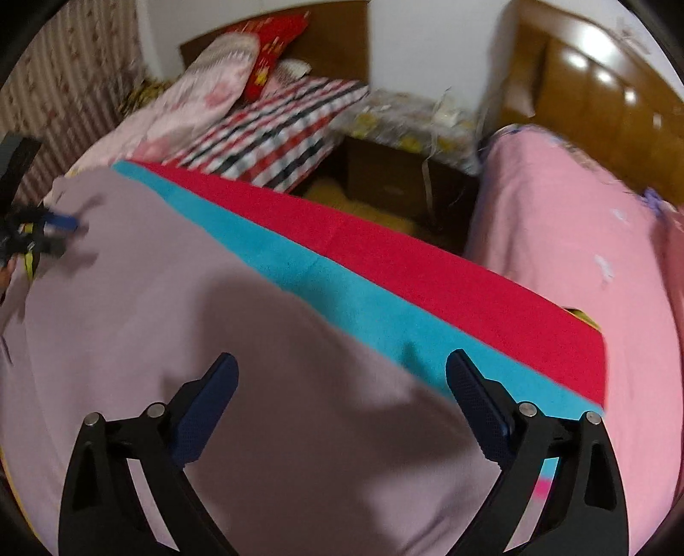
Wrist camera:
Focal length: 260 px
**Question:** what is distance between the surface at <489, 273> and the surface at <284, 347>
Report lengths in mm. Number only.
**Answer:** 163

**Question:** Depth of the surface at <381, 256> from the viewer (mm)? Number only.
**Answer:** 197

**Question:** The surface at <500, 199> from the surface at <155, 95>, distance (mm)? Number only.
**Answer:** 2162

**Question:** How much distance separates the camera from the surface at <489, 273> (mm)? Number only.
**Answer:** 186

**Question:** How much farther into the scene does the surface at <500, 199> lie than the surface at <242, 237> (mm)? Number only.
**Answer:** 241

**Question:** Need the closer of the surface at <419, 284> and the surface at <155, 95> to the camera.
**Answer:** surface at <419, 284>

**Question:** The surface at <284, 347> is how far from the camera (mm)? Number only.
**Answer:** 160

